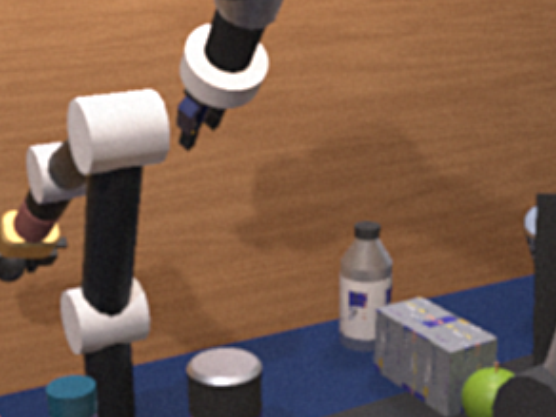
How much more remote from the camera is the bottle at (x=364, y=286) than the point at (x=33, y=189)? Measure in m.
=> approx. 0.17 m
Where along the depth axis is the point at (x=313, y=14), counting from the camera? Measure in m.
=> approx. 1.36 m
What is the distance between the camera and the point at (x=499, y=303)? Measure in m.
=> approx. 1.31 m
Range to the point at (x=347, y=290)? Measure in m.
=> approx. 1.17 m
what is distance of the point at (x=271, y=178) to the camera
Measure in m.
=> approx. 1.40 m
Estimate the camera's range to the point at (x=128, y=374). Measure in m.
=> approx. 0.86 m
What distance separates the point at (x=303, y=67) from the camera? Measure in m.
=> approx. 1.38 m
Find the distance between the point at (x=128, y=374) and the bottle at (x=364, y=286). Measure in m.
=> approx. 0.38 m
